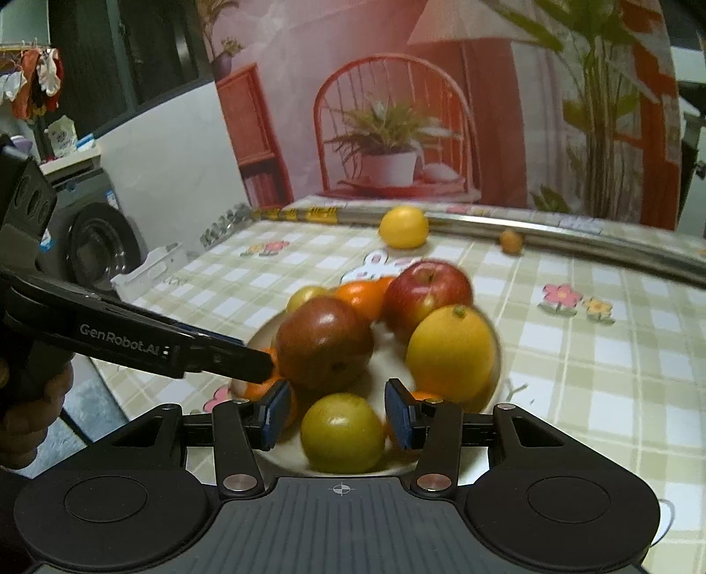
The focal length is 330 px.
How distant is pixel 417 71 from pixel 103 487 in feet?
2.601

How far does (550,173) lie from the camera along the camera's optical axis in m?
0.559

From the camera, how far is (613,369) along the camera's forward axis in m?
0.182

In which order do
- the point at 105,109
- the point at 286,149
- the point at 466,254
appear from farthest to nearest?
the point at 105,109, the point at 286,149, the point at 466,254

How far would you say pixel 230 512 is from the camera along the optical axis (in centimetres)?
4.9

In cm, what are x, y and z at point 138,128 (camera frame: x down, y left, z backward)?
(-85.6, 94.7, -117.3)

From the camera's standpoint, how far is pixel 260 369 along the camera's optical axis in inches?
6.85

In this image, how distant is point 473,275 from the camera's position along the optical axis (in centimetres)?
33.2

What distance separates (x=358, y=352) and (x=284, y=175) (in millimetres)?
843

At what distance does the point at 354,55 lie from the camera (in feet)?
1.990

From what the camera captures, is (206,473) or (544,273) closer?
(206,473)

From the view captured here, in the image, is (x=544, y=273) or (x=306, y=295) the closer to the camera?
(x=306, y=295)

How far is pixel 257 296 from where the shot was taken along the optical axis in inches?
15.38

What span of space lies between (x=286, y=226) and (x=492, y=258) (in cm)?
37.9

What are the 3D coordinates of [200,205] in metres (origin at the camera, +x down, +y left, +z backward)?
(-0.492, 0.654, -1.411)

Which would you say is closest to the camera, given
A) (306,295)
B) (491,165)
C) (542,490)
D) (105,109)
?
(542,490)

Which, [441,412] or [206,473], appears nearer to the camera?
[441,412]

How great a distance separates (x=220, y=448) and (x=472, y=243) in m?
0.394

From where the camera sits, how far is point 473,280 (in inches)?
12.77

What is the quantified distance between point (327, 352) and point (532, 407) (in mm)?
142

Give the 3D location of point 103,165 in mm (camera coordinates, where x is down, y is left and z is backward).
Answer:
(-711, 1166, -1210)

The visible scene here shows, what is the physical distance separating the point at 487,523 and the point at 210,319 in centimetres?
36.9

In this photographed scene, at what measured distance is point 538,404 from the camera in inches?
7.29
